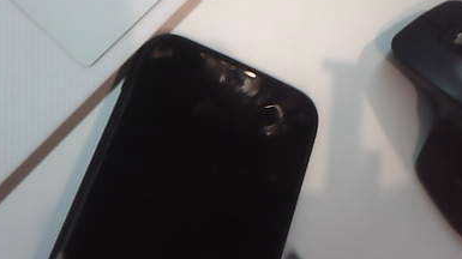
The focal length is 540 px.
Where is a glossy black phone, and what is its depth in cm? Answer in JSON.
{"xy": [169, 244], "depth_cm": 20.2}
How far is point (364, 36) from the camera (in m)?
0.254
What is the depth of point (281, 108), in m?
0.221
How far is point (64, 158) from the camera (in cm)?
19.9
